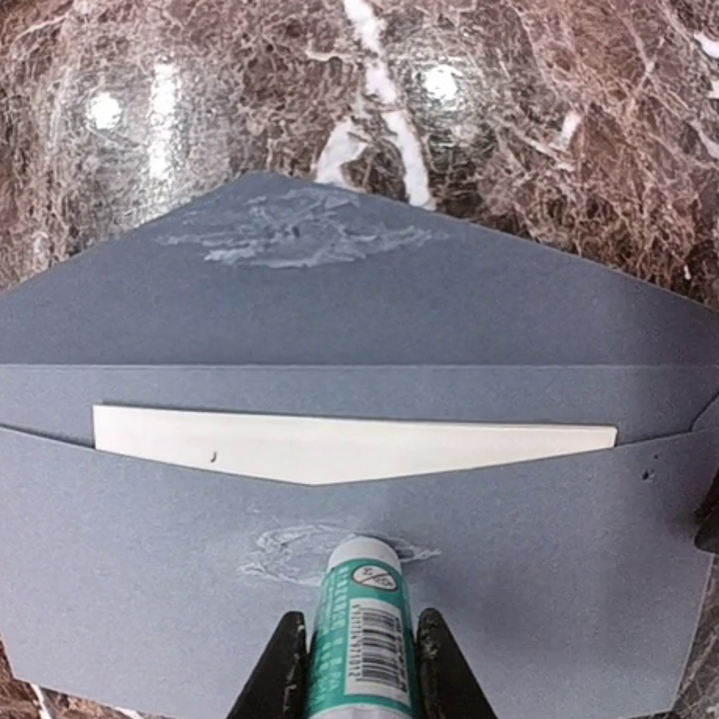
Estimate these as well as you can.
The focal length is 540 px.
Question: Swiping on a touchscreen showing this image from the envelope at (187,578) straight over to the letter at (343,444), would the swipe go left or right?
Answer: right

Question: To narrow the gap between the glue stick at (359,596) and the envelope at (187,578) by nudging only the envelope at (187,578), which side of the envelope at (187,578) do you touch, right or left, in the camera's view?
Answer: left

